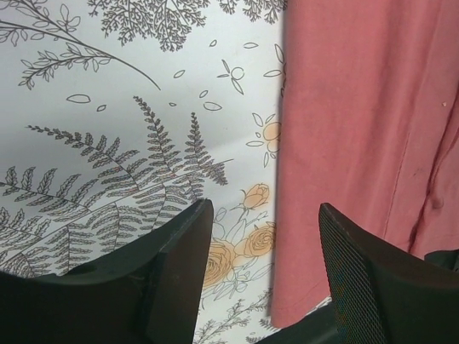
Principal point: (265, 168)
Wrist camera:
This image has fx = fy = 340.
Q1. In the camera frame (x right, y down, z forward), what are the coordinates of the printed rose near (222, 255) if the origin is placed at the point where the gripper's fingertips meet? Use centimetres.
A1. (-2.7, 4.0, 7.2)

